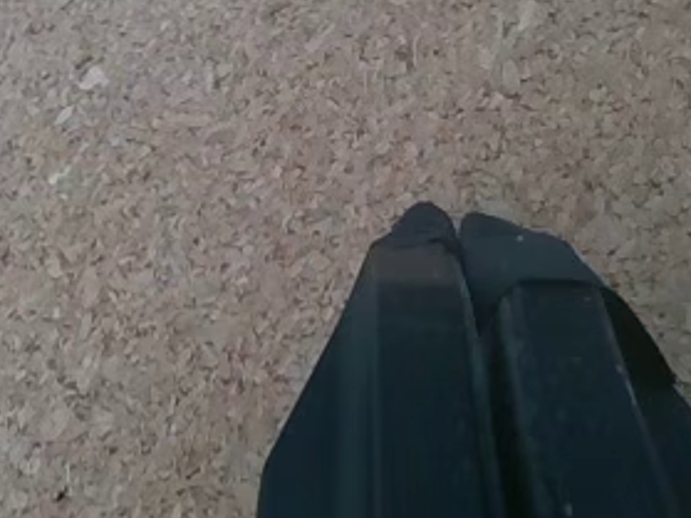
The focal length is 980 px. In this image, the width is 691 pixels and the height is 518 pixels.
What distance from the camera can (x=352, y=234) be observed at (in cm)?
11.4

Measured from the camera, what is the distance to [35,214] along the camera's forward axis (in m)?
0.128

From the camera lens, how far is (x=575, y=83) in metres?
0.116

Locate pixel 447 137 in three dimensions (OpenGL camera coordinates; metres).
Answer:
(0.012, 0.015, -0.117)

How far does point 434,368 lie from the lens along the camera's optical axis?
71mm

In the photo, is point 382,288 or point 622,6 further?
point 622,6

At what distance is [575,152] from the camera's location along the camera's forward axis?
111 millimetres

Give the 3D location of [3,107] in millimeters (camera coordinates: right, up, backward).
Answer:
(-49, 22, -140)

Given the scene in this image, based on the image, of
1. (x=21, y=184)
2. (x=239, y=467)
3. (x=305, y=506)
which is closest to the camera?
(x=305, y=506)

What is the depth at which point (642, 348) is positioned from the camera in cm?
8.1

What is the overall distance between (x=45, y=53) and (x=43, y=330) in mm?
48

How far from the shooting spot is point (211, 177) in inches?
4.86

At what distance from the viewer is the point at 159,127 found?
0.427 ft

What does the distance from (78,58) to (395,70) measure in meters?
0.049

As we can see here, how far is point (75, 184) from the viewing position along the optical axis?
0.129 metres

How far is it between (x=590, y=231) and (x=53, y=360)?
63 millimetres

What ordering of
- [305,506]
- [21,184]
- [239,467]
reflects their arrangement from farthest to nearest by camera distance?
[21,184]
[239,467]
[305,506]

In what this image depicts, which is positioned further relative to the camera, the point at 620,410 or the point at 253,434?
the point at 253,434

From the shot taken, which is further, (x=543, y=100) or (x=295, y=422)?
(x=543, y=100)

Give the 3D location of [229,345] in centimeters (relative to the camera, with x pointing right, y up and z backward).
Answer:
(-1.3, -1.0, -11.1)

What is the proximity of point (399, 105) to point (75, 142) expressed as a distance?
4.5 cm

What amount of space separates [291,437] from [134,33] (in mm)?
84
